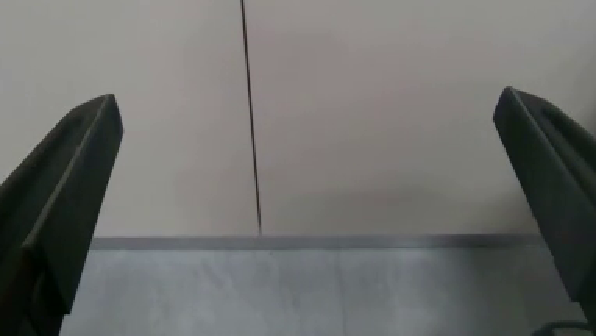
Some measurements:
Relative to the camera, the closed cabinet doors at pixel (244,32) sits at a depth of 49.8 cm.
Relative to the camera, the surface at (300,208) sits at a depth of 73.4 cm.
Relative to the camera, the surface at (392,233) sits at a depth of 79.6 cm.
